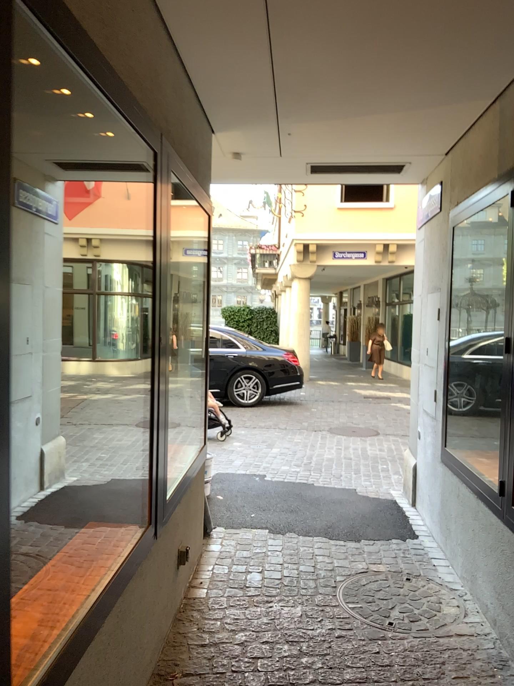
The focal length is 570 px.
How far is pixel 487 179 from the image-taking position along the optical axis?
309cm

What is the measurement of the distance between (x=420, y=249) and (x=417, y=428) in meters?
1.41

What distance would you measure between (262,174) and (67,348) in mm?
2527

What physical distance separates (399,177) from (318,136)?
124 cm

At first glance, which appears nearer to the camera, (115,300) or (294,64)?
(115,300)

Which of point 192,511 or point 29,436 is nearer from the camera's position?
point 29,436

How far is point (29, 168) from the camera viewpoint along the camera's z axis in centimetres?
175

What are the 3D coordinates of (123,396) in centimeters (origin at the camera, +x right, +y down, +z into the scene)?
(-54, 22, 230)

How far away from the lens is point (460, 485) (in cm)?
324

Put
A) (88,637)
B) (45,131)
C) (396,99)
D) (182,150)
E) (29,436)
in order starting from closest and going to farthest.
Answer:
1. (88,637)
2. (29,436)
3. (45,131)
4. (182,150)
5. (396,99)

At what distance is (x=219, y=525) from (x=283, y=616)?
1266 millimetres

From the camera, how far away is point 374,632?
8.96ft

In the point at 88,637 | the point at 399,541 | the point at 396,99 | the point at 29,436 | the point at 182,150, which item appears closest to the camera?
the point at 88,637

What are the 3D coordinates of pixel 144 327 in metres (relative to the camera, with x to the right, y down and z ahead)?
(-0.45, -0.06, 2.27)

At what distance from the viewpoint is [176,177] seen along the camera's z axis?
8.89ft

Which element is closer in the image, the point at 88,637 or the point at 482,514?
the point at 88,637

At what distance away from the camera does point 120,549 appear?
1994 mm

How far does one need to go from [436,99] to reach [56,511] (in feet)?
8.46

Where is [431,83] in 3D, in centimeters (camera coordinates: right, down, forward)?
(81, -121, 269)

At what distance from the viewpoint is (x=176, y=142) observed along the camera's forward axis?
2.59 metres

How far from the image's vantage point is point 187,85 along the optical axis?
273 cm

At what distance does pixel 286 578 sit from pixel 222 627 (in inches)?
23.8

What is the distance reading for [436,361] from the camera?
14.1 ft
